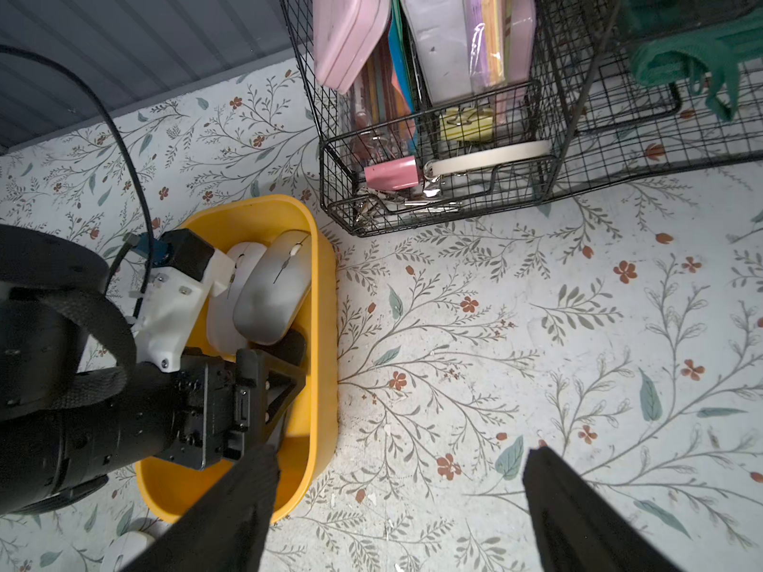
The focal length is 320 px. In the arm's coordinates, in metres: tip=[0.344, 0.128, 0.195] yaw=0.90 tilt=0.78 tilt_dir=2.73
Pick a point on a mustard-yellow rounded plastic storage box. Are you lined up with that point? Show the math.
Mustard-yellow rounded plastic storage box: at (257, 219)
Where the gripper would land if lowered vertically: (461, 408)
Offset right in the picture ≈ -0.183 m
Offset up in the picture ≈ 0.160 m
Picture right, in the arm's axes = (cos(yaw), sin(yaw)) = (cos(0.90), sin(0.90)) = (0.622, 0.783)
Picture up, in the arm's axes = (-sin(yaw), cos(yaw)) = (-0.783, 0.622)
Move = offset right × picture right + offset up × picture up = -0.183 × (0.622, 0.783) + 0.160 × (-0.783, 0.622) = (-0.239, -0.044) m
New position = tip + move = (0.344, 0.128) + (-0.239, -0.044) = (0.105, 0.084) m
Distance to move = √((-0.239)² + (-0.044)²) = 0.243 m
Lined up (within 0.02 m)? 0.243 ≥ 0.02, so no
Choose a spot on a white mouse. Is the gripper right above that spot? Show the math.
White mouse: at (225, 338)
Where the gripper would land if lowered vertically: (461, 408)
Offset right in the picture ≈ -0.228 m
Offset up in the picture ≈ 0.057 m
Picture right, in the arm's axes = (cos(yaw), sin(yaw)) = (cos(0.90), sin(0.90)) = (0.622, 0.783)
Picture up, in the arm's axes = (-sin(yaw), cos(yaw)) = (-0.783, 0.622)
Move = offset right × picture right + offset up × picture up = -0.228 × (0.622, 0.783) + 0.057 × (-0.783, 0.622) = (-0.186, -0.143) m
New position = tip + move = (0.344, 0.128) + (-0.186, -0.143) = (0.158, -0.015) m
Distance to move = √((-0.186)² + (-0.143)²) = 0.235 m
Lined up (within 0.02 m)? 0.235 ≥ 0.02, so no
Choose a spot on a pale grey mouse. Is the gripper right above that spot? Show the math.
Pale grey mouse: at (276, 289)
Where the gripper would land if lowered vertically: (461, 408)
Offset right in the picture ≈ -0.165 m
Offset up in the picture ≈ 0.098 m
Picture right, in the arm's axes = (cos(yaw), sin(yaw)) = (cos(0.90), sin(0.90)) = (0.622, 0.783)
Picture up, in the arm's axes = (-sin(yaw), cos(yaw)) = (-0.783, 0.622)
Move = offset right × picture right + offset up × picture up = -0.165 × (0.622, 0.783) + 0.098 × (-0.783, 0.622) = (-0.179, -0.068) m
New position = tip + move = (0.344, 0.128) + (-0.179, -0.068) = (0.165, 0.060) m
Distance to move = √((-0.179)² + (-0.068)²) = 0.191 m
Lined up (within 0.02 m)? 0.191 ≥ 0.02, so no
